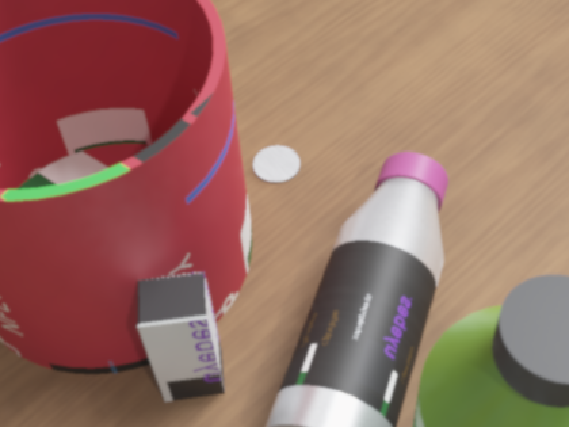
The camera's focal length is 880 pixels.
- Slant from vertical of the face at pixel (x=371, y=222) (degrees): 70 deg
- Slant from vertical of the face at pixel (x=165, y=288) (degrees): 90 deg
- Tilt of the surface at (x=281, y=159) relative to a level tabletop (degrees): 0 deg
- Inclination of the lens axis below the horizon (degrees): 53 deg
